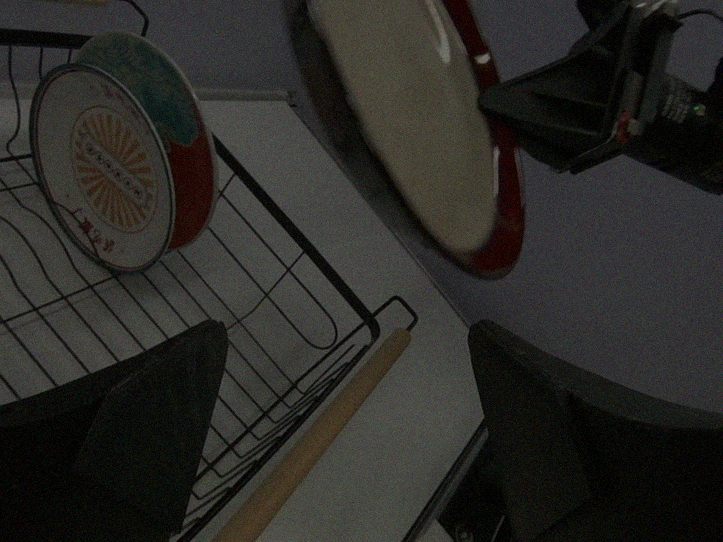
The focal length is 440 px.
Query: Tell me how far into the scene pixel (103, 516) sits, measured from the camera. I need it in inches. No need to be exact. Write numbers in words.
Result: three inches
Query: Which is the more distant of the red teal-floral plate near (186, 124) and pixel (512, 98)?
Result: the red teal-floral plate near (186, 124)
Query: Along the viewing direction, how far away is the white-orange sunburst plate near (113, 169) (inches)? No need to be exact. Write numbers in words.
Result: seventeen inches
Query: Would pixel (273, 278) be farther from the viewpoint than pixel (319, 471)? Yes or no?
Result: yes
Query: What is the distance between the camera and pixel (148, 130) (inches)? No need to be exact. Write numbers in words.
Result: fifteen inches
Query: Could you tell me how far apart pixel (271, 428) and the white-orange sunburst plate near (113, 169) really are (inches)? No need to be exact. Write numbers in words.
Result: twelve inches
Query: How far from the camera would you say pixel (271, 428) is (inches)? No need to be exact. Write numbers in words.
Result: nineteen inches
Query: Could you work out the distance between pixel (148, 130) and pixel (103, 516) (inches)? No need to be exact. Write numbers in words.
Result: fifteen inches
